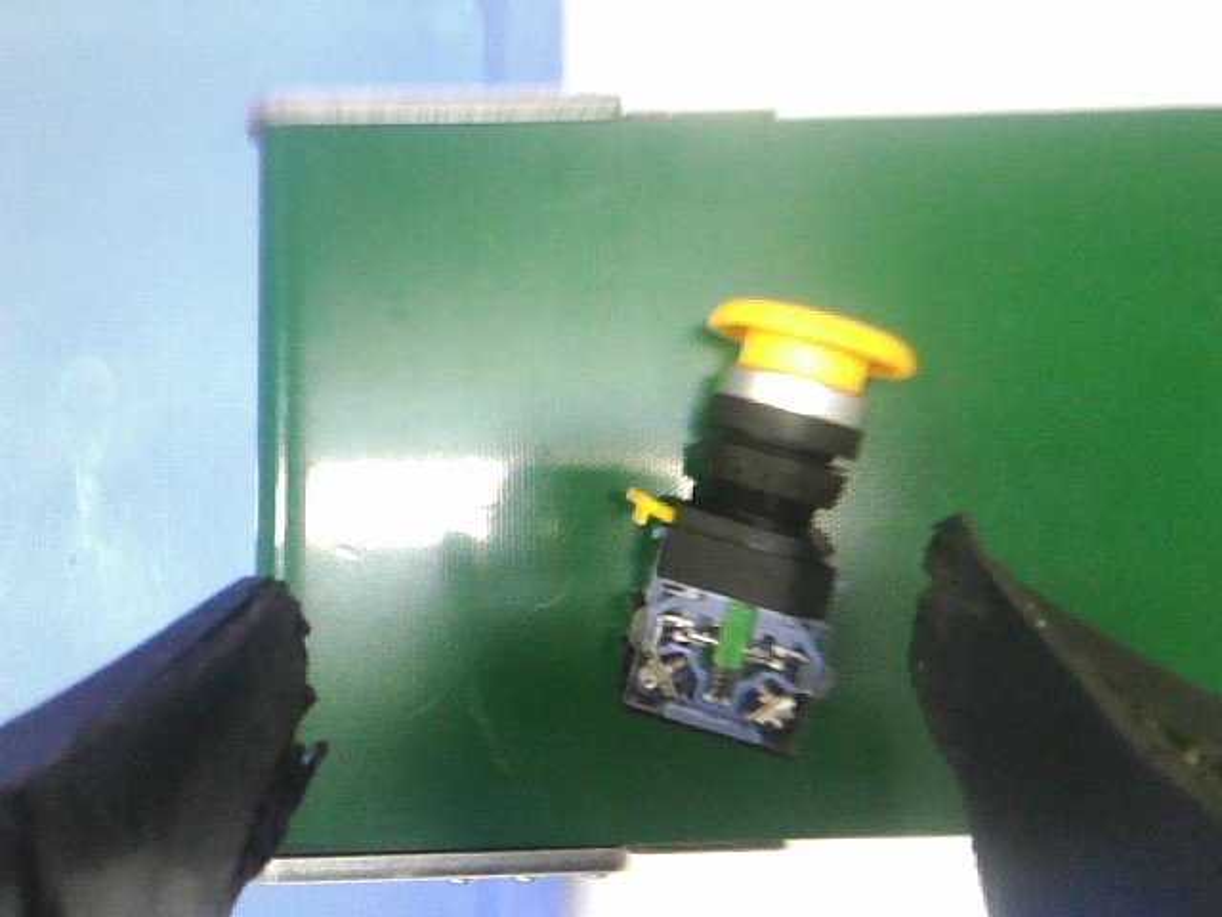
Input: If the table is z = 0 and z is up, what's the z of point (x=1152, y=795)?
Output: roughly 12.5cm
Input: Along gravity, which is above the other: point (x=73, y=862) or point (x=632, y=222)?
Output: point (x=73, y=862)
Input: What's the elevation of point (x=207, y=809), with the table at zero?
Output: roughly 10.7cm
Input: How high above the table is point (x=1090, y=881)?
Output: roughly 11.6cm
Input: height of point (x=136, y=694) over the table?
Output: roughly 11.7cm
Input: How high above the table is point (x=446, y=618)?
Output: roughly 0.0cm
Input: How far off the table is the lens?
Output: roughly 19.4cm
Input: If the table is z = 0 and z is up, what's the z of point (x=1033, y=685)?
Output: roughly 10.8cm
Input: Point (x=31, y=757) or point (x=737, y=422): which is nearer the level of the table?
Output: point (x=737, y=422)
